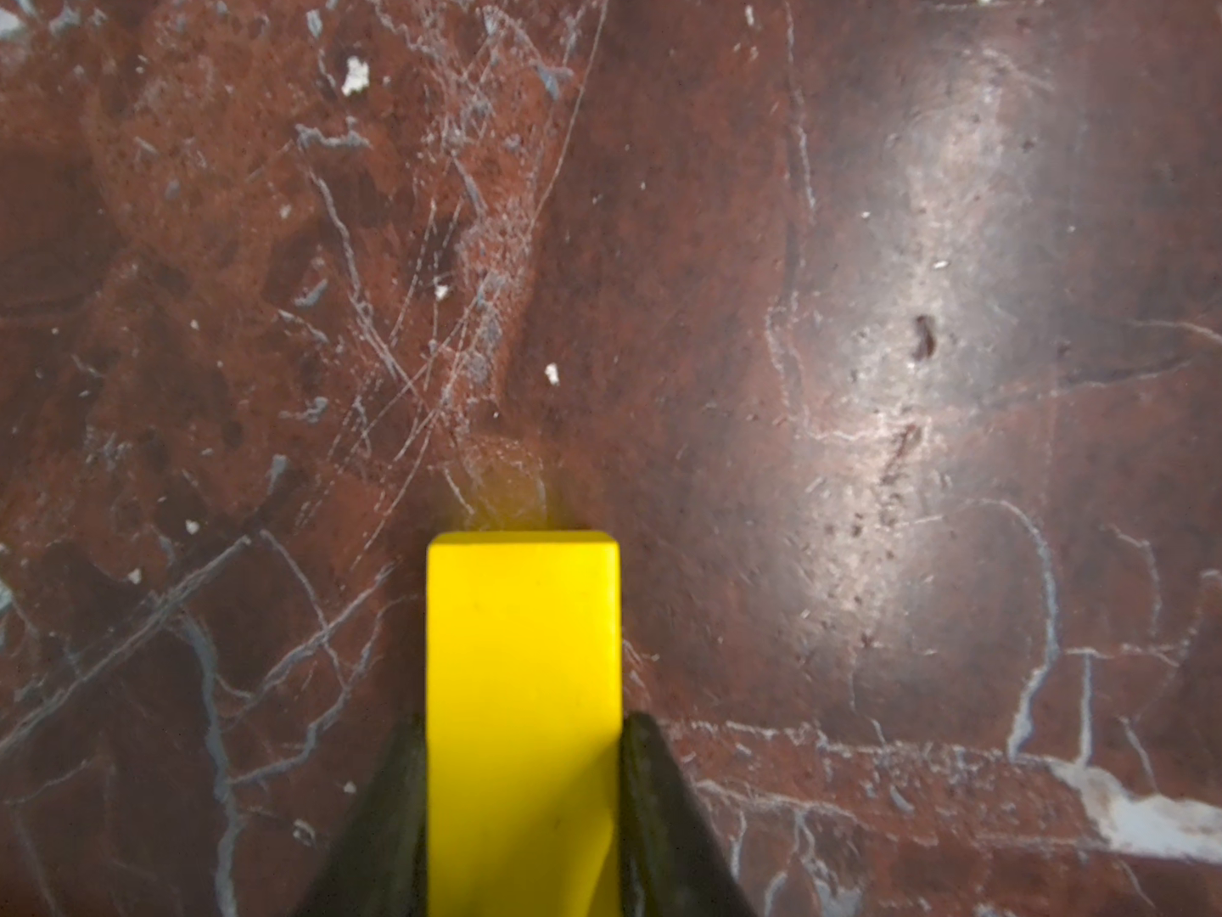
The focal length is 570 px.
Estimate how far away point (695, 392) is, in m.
0.105
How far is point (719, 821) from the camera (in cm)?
10.7
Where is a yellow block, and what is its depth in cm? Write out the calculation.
Location: (525, 685)
Opposite edges: (426, 731), (620, 731)
Apparent span = 620 - 426 = 194 px
Physical span ~ 3.0 cm
Distance = focal length * physical span / apparent span = 570 * 3.0 / 194 = 8.8 cm
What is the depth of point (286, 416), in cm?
11.2
